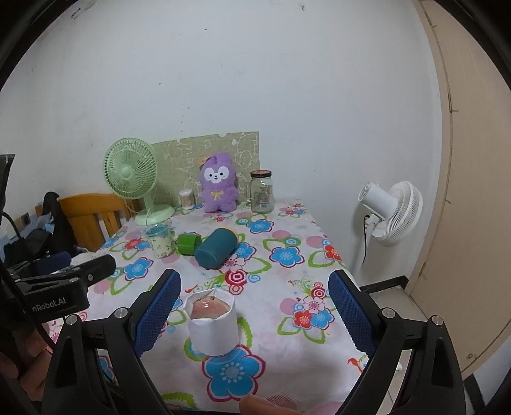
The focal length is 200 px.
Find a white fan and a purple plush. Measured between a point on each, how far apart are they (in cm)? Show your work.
White fan: at (396, 209), depth ≈ 62.0 cm
Purple plush: at (219, 193), depth ≈ 69.6 cm
Gap across the image ≈ 68.2 cm
Depth gap = 69.6 − 62.0 = 7.6 cm
Total distance = √(gap across the image² + depth gap²) = √(68.2² + 7.6²) = 68.6 cm
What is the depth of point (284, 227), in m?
0.58
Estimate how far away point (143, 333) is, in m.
0.06
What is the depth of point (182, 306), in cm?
31.9
